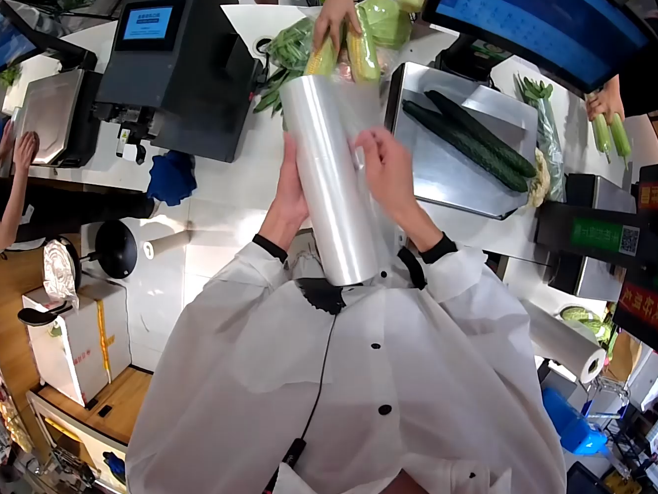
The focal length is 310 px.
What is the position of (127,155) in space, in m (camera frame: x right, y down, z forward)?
(-0.322, -0.146, 0.394)

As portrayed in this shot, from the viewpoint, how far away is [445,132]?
0.551 metres

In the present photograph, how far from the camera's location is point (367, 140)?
398 millimetres

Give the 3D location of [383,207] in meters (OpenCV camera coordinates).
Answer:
(0.073, -0.053, 0.404)

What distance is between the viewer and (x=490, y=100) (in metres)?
0.564

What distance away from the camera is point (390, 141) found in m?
0.378

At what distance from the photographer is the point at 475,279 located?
0.377 m

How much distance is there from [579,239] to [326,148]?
0.665 metres

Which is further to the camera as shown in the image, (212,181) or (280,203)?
(212,181)

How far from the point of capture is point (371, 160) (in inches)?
15.71

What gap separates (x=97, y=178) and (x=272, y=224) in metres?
0.725

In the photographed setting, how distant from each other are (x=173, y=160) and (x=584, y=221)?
106.3cm

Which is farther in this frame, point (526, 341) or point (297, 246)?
point (297, 246)

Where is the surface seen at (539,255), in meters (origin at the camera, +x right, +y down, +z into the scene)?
(0.654, 0.028, 0.781)

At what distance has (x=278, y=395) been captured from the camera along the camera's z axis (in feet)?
0.846

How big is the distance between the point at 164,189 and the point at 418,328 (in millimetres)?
711

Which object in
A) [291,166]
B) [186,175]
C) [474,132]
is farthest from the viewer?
[186,175]

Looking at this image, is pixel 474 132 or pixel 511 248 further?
pixel 511 248

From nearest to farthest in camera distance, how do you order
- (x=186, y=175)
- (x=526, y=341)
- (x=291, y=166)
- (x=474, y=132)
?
(x=526, y=341) → (x=291, y=166) → (x=474, y=132) → (x=186, y=175)

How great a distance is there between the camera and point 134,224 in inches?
60.18

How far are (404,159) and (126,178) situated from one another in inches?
31.27

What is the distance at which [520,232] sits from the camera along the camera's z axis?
765 mm

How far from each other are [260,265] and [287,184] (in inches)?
4.95
